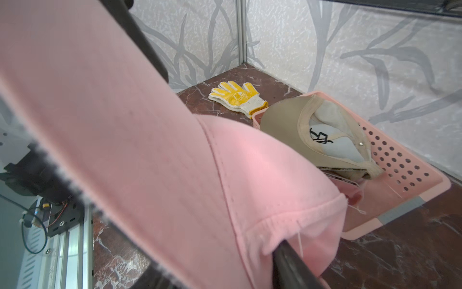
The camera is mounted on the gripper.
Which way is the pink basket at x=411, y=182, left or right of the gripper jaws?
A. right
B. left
A. right
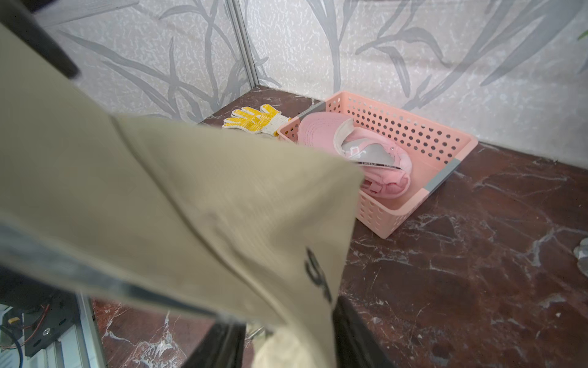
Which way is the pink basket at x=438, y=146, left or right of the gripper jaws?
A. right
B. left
A. right
